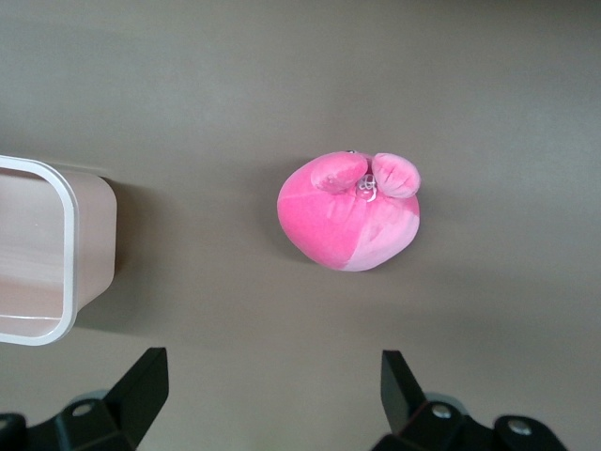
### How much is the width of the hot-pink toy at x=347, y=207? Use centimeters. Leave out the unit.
17.9

